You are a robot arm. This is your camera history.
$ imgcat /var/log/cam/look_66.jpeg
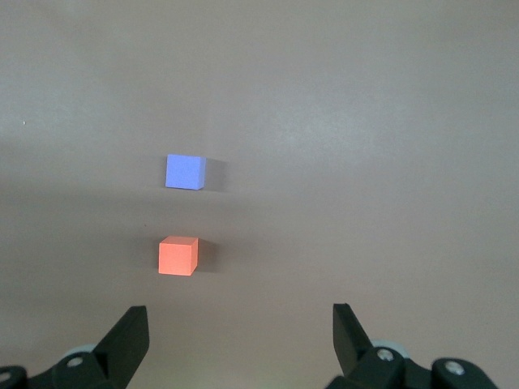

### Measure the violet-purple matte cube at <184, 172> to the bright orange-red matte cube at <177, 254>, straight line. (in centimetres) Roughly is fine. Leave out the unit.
16

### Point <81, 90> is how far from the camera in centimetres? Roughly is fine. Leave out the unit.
62

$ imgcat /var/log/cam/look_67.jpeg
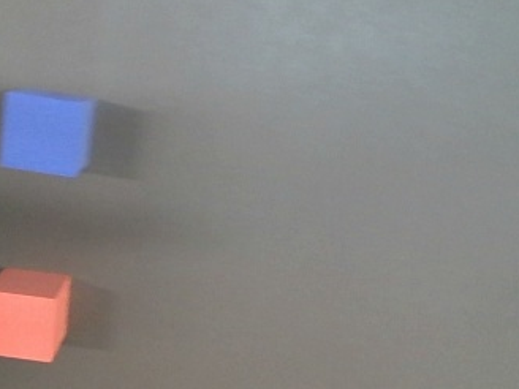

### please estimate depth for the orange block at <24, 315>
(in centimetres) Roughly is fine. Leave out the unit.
50

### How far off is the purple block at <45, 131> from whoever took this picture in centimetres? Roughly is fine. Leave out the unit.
46

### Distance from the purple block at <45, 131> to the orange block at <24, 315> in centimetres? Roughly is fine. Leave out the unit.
16

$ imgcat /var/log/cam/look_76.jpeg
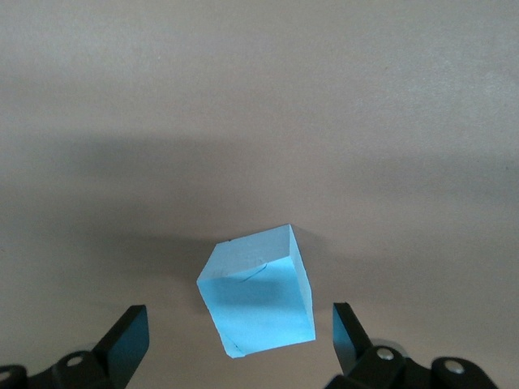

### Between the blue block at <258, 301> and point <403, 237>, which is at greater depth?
point <403, 237>

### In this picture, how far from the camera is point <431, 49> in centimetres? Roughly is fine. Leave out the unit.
20

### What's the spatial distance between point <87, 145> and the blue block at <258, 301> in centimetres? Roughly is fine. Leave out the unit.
17

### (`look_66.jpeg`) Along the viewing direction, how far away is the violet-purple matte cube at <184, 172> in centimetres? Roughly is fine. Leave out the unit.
57

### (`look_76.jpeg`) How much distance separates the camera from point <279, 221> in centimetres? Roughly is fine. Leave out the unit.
24

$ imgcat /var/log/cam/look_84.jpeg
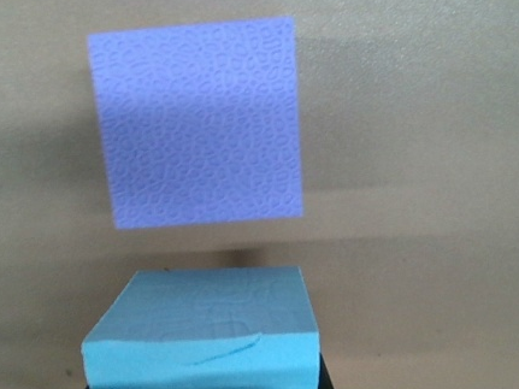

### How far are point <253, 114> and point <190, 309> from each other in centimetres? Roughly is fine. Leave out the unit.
6

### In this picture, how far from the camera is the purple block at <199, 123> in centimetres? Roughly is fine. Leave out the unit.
13

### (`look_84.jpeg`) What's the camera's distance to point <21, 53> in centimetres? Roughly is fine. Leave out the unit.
19

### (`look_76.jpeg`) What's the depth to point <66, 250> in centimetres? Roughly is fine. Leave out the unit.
26

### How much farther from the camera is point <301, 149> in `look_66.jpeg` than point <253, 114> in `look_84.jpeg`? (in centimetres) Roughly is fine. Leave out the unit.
49

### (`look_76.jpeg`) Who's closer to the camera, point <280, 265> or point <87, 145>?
point <280, 265>

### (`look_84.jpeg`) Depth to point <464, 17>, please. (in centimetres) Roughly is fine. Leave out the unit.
19

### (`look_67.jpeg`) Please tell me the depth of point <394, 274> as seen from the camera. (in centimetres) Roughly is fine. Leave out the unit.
58

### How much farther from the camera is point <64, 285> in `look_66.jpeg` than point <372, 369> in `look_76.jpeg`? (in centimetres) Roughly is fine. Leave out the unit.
58

